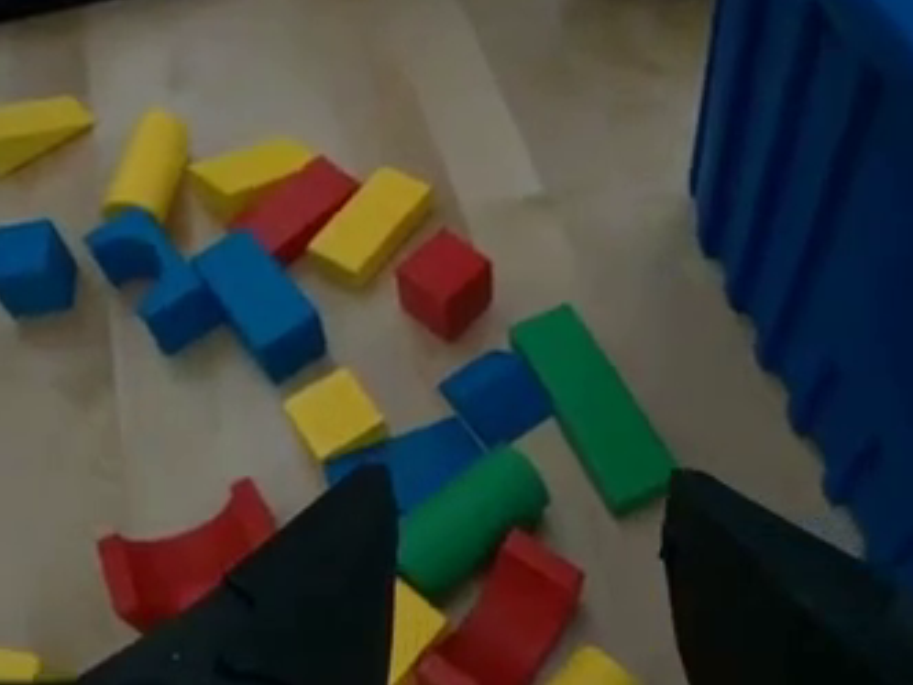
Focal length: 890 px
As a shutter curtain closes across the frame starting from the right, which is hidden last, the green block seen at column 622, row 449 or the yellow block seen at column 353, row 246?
the yellow block
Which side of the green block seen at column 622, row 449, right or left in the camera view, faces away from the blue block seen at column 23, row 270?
right
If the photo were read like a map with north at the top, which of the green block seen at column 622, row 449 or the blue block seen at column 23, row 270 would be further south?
the green block
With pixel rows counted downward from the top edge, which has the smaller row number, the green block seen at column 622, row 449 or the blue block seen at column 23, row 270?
the blue block
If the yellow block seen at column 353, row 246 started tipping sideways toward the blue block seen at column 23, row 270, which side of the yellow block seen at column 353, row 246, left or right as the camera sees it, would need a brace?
left
